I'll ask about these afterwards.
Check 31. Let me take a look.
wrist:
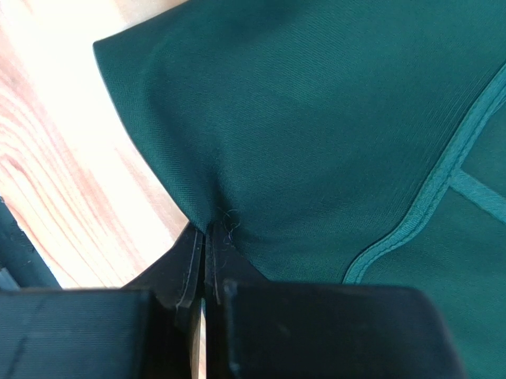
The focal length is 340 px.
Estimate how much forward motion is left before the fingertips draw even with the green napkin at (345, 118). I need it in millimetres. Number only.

30

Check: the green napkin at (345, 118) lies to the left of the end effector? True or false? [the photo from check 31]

false

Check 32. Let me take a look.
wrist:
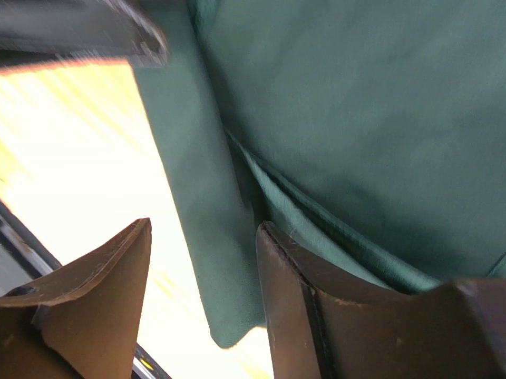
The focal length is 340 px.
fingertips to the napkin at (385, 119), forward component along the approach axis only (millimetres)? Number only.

39

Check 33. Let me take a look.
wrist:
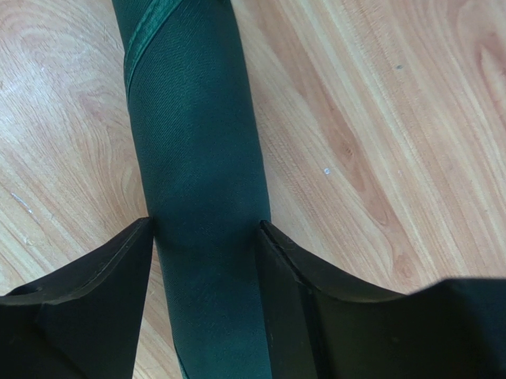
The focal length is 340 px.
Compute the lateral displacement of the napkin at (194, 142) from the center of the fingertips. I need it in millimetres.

left by 3

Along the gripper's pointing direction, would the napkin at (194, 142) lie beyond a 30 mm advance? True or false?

false

